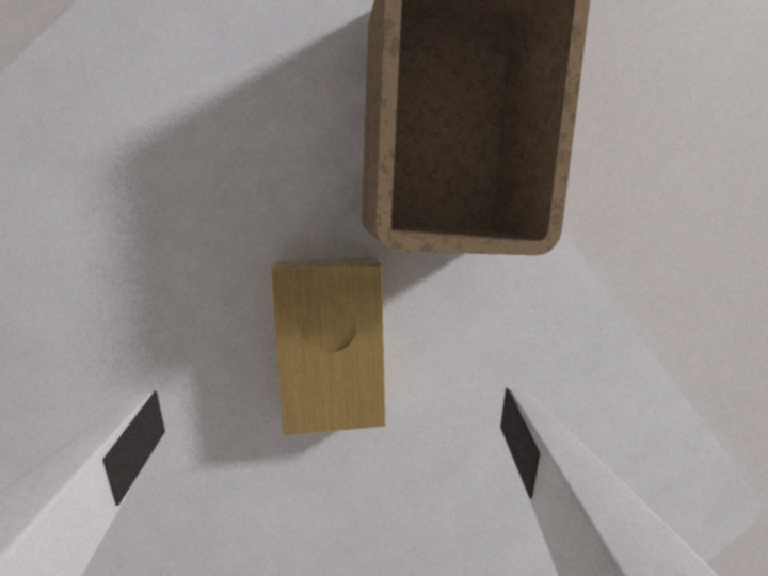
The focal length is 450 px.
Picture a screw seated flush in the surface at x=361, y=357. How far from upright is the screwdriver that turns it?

Around 0 deg.

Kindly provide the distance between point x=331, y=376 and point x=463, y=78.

Around 15 centimeters.

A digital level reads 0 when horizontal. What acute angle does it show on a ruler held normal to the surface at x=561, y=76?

Around 1 deg.

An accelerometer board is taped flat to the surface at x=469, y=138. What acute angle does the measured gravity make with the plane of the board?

Around 90 deg.

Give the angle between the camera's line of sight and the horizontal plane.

Around 76 deg.

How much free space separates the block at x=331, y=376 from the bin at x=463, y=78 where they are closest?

Around 1 centimeter.

